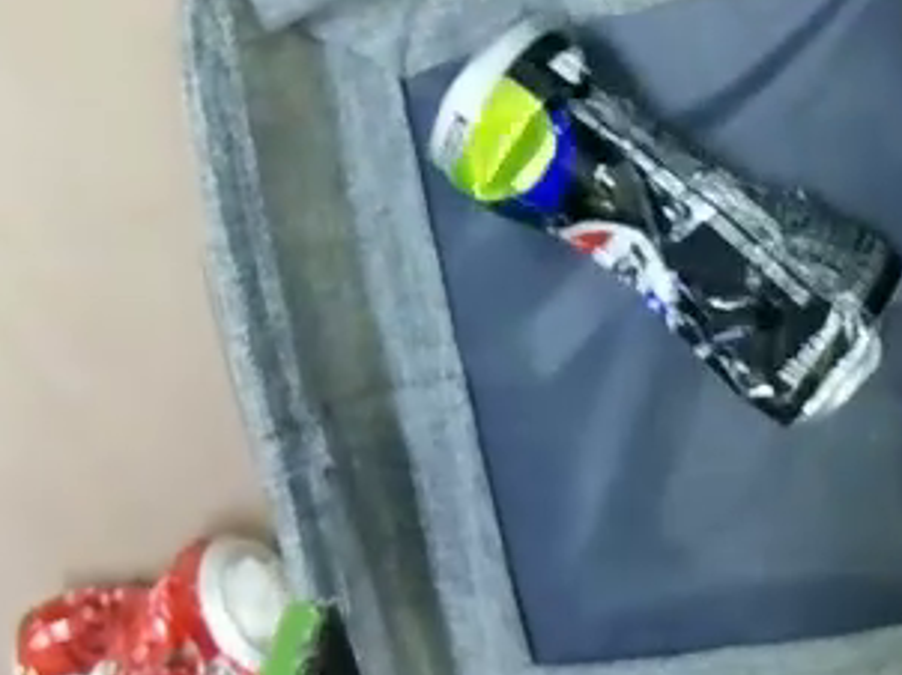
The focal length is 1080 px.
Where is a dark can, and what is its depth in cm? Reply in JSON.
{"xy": [670, 228], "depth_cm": 27.8}
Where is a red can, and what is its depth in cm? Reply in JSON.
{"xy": [144, 640], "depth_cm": 36.0}
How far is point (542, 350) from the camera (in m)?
0.34
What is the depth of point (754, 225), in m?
0.27
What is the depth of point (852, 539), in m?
0.32
